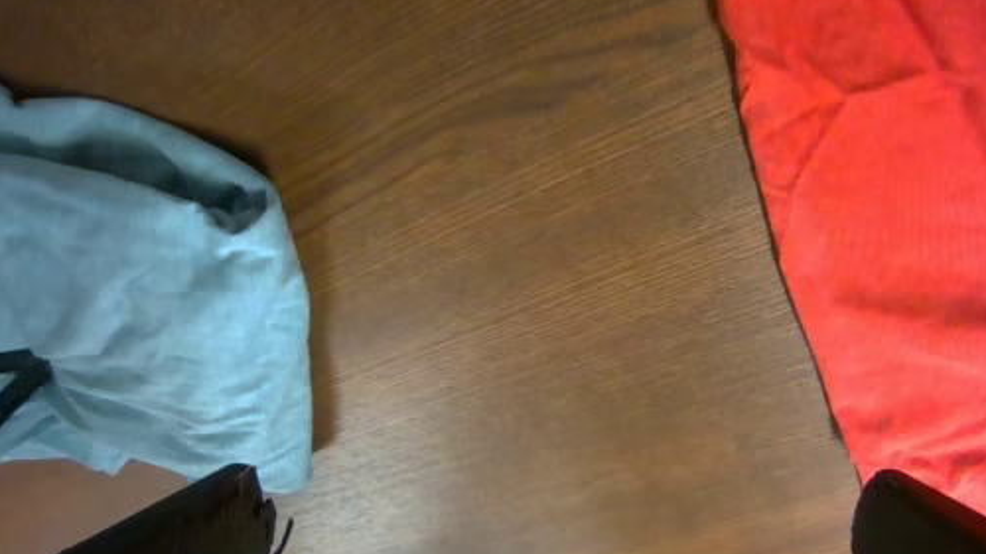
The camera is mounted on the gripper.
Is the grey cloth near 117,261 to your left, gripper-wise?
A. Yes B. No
A.

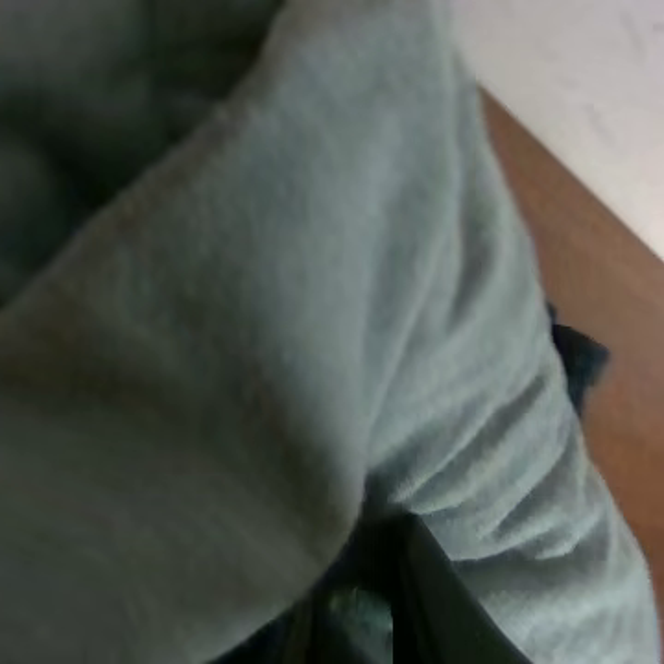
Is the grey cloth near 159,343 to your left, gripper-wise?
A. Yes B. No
A.

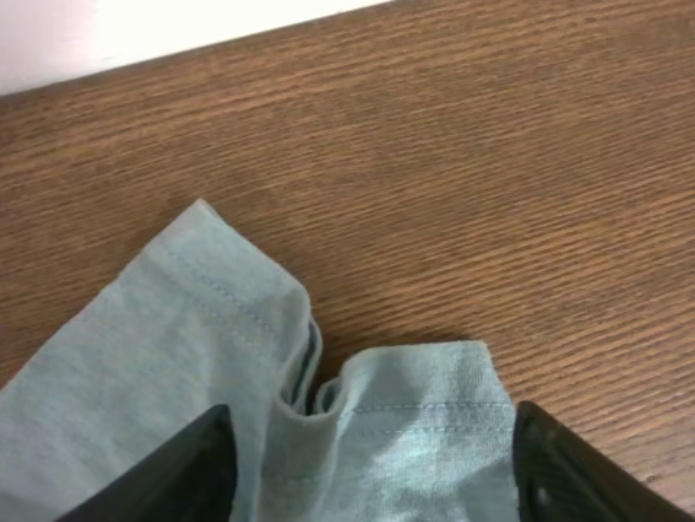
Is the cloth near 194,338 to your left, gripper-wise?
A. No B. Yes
B.

